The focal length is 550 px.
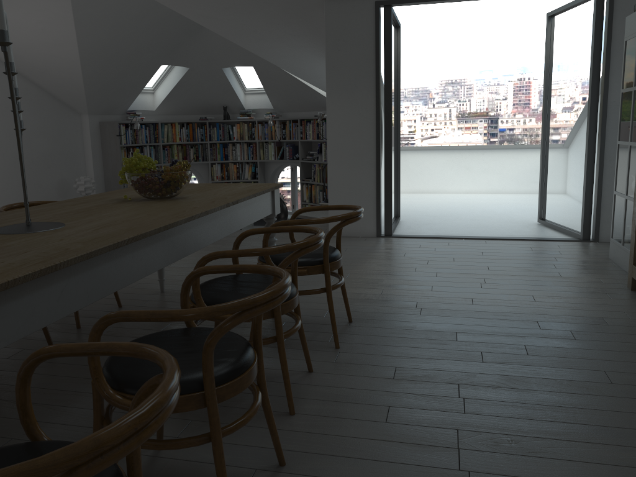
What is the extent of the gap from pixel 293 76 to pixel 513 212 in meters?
4.20

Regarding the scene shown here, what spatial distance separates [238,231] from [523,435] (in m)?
4.72

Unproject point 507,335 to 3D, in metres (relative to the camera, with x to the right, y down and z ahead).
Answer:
(1.06, 0.63, 3.08)

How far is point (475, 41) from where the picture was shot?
68.6 ft

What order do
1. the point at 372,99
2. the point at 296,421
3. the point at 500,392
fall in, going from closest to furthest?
1. the point at 296,421
2. the point at 500,392
3. the point at 372,99

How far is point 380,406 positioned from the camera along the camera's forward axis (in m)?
2.33

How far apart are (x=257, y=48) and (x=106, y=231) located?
4.99 m

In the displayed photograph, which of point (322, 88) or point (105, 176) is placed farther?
point (105, 176)

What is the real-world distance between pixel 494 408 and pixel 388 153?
3.78 meters

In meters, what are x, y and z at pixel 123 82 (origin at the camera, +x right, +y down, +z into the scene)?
(-3.06, -2.19, 8.66)

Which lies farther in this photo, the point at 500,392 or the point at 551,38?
the point at 551,38

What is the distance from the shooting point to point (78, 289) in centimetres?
176

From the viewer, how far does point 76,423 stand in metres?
2.25

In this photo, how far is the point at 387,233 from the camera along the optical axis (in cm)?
591

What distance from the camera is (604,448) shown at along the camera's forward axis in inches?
78.6

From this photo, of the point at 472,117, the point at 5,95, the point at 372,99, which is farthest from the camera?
the point at 472,117

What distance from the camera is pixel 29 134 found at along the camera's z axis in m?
7.89

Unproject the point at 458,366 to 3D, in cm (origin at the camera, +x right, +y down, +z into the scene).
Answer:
(69, 71, 270)

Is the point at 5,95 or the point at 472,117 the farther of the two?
the point at 472,117

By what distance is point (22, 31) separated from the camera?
6.63m

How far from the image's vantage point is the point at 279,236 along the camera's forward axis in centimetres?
608

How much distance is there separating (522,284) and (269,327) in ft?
6.38

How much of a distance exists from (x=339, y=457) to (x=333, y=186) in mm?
4141
